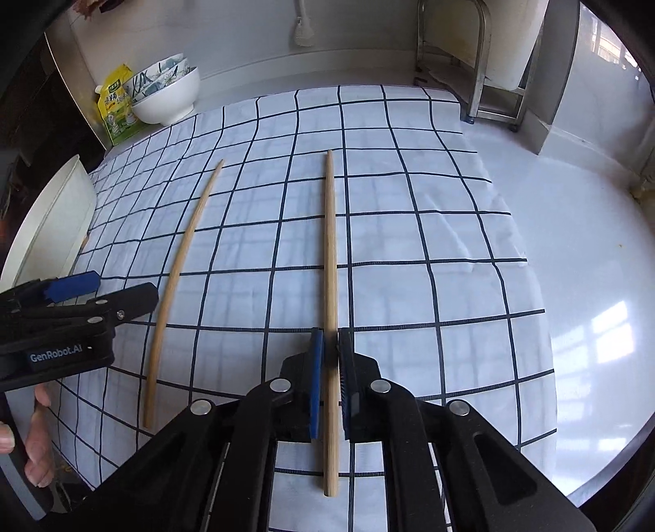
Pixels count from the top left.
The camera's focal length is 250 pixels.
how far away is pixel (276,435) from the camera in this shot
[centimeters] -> 6.5
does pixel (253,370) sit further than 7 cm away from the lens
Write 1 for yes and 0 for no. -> 1
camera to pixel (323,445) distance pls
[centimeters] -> 10.6
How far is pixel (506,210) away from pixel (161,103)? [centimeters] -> 47.1
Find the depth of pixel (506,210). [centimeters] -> 15.4
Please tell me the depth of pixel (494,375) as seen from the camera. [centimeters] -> 10.9
